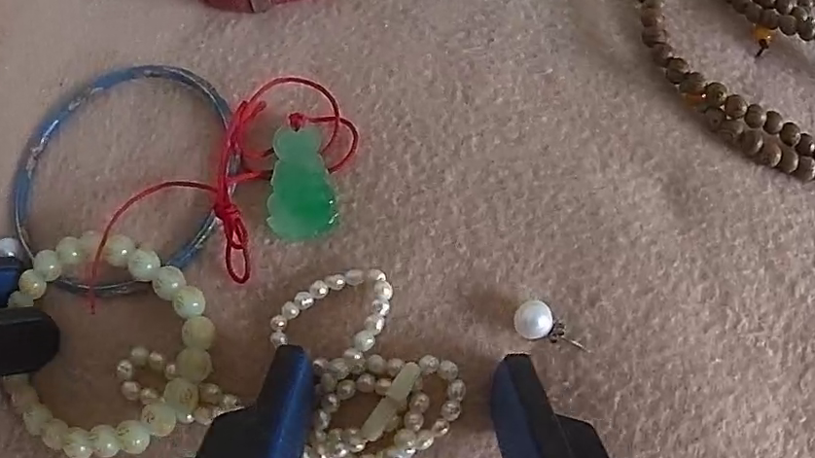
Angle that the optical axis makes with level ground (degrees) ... 63 degrees
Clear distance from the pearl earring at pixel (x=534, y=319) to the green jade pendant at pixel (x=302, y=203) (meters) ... 0.05 m
